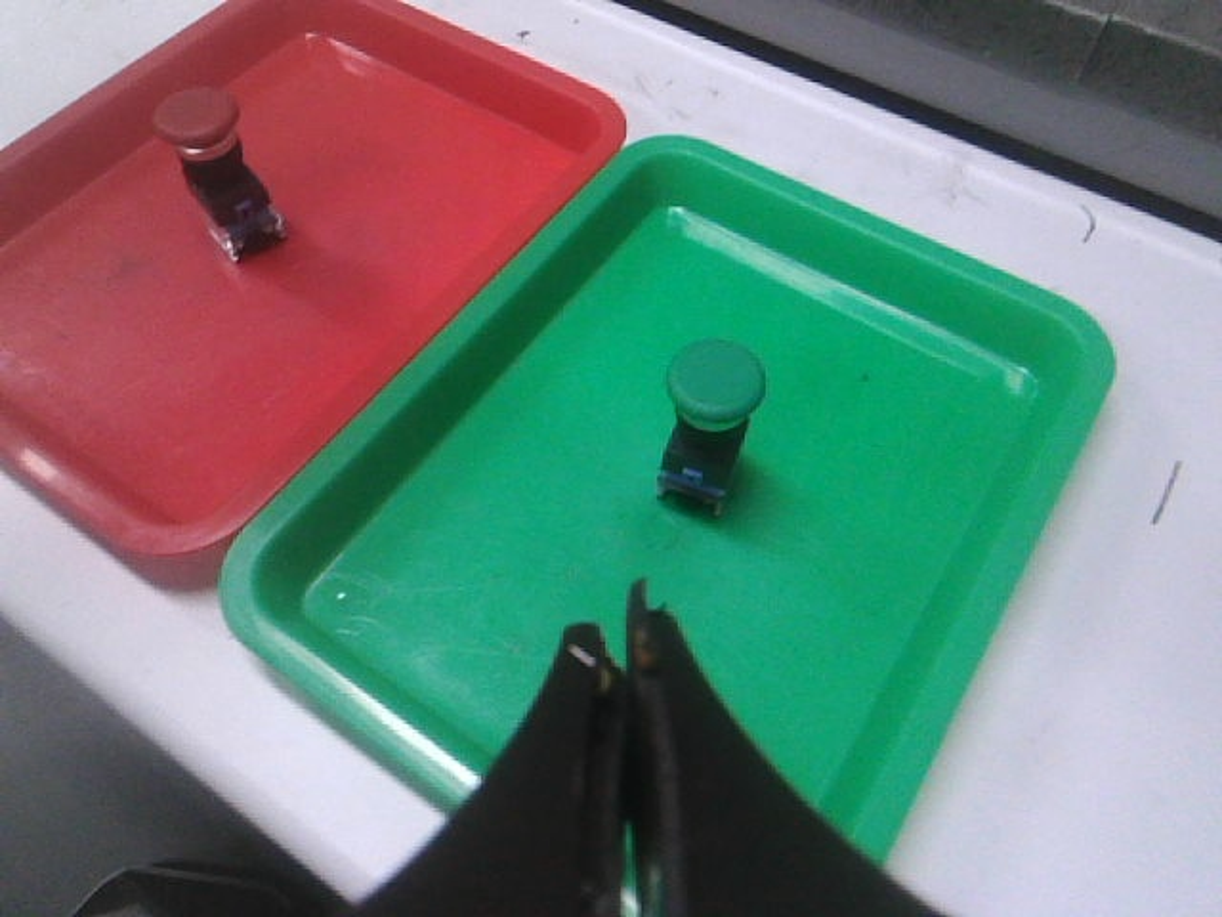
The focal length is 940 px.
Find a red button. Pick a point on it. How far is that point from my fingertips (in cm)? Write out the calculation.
Where the fingertips would meet: pixel (629, 694), depth ≈ 11.7 cm
Red button: pixel (212, 163), depth ≈ 43.2 cm
Forward = object depth − fingertip depth = 43.2 − 11.7 = 31.5 cm
Right of the fingertips ≈ -18.2 cm
Down from the fingertips ≈ -15.6 cm
Straight-line distance = √(forward² + right² + down²) = √(31.5² + (-18.2)² + (-15.6)²) = 39.6 cm
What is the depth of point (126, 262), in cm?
47.7
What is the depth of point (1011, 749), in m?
0.35
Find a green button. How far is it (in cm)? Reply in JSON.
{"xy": [711, 415], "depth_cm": 34.6}
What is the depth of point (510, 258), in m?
0.45
